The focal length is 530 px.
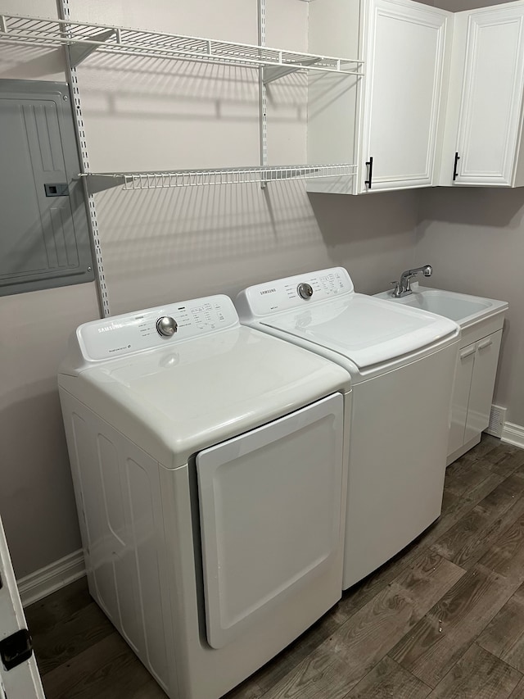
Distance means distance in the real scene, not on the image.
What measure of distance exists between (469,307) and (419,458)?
1082 mm

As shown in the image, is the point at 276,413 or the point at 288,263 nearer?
the point at 276,413

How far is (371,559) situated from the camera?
1.96m

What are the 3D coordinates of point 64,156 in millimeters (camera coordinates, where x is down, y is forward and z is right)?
(-600, 1655, -614)

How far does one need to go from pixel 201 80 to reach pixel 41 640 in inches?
79.6

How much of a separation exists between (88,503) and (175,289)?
83 centimetres

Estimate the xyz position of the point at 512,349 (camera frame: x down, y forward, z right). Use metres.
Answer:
(0.00, 2.82, 1.33)

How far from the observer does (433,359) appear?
189 centimetres

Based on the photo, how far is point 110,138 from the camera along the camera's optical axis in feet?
5.72

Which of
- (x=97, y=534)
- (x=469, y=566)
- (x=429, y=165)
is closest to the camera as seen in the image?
(x=97, y=534)

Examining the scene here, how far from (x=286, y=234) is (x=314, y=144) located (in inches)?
15.7

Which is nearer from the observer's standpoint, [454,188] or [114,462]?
[114,462]

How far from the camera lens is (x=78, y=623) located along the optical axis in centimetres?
186

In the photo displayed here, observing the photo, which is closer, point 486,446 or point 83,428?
point 83,428

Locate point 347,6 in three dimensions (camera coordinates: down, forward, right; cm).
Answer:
(-130, 203, 33)

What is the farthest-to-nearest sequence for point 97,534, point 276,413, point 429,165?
point 429,165 > point 97,534 > point 276,413

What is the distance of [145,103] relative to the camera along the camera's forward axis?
1.80 m

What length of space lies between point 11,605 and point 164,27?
1780mm

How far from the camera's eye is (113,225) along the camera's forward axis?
5.99ft

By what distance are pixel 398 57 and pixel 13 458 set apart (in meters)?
2.11

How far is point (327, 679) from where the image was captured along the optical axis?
5.43 ft

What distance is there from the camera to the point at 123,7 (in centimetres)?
166

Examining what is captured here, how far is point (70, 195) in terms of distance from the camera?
67.0 inches
